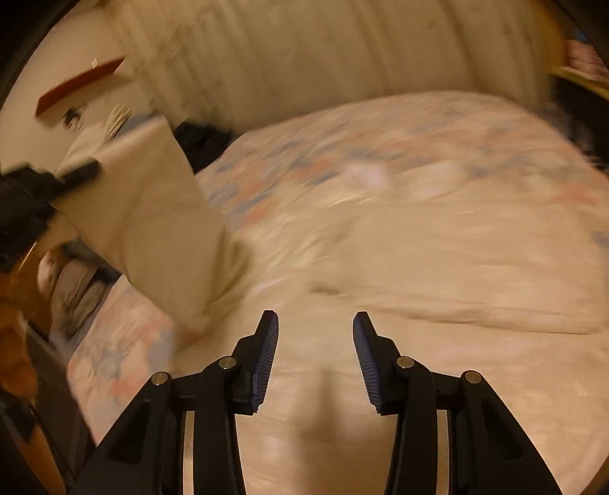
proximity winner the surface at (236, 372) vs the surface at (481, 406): The surface at (481, 406).
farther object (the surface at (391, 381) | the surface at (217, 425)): The surface at (391, 381).
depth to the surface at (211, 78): 115 centimeters.
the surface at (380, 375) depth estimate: 7 centimeters.
